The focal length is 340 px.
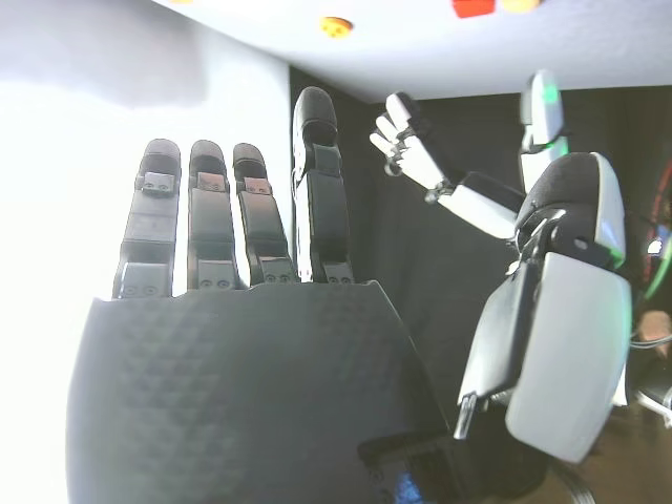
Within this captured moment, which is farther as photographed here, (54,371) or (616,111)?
(616,111)

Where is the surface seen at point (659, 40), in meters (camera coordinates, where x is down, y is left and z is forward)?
(-0.280, -0.391, 0.373)

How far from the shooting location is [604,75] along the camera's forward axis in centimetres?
49.3

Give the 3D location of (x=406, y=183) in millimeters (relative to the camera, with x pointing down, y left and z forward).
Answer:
(-227, -180, 872)

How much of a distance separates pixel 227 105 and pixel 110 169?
0.20 meters

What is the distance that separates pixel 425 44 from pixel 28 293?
58.4cm

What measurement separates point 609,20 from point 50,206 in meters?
0.66

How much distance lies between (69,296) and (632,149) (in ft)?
3.18

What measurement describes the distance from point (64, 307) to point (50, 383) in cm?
9.5

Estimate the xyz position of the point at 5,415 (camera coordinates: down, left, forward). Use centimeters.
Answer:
(16.4, 37.6, 35.2)

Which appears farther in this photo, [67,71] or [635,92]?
[635,92]

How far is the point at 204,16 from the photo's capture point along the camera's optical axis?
39.7cm

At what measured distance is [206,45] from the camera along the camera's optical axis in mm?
458

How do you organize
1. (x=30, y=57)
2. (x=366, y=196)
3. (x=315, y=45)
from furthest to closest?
(x=366, y=196) → (x=315, y=45) → (x=30, y=57)

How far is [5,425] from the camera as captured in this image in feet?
1.16

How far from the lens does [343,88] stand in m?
0.67

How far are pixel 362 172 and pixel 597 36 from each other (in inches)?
20.10

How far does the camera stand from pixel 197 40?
0.45 metres

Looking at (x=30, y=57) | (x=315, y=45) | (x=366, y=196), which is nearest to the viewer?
(x=30, y=57)

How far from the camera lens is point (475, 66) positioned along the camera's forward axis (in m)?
0.51

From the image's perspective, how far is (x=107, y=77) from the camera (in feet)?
1.24

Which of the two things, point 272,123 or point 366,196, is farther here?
point 366,196

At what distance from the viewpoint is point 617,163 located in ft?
2.11
